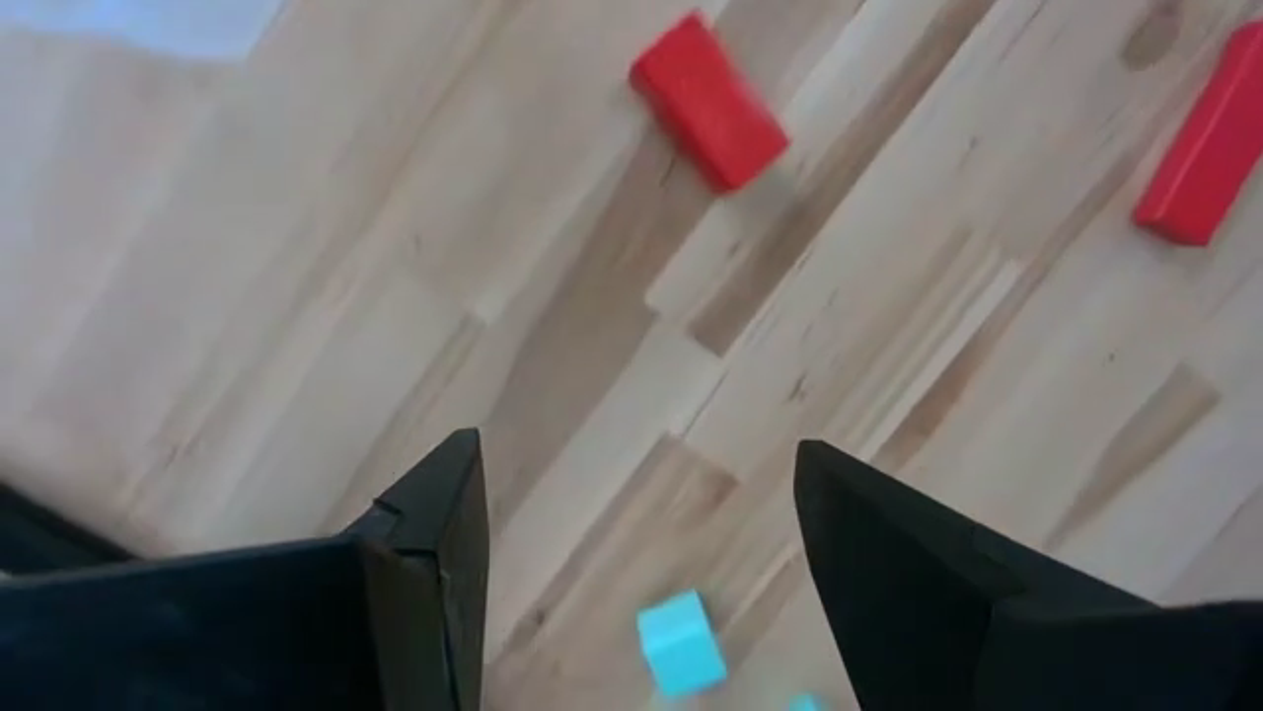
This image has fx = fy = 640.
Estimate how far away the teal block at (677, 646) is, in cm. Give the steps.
Real span ≈ 3.3 cm
Opposite edges: (646, 659), (716, 632)
Span in pixels = sqrt((716 - 646)^2 + (659 - 632)^2) = 75 px
Distance = focal length * real span / span in pixels = 640 * 3.3 / 75 = 28.2 cm
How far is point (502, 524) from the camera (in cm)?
29.1
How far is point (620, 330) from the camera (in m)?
0.278
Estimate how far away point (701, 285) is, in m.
0.277
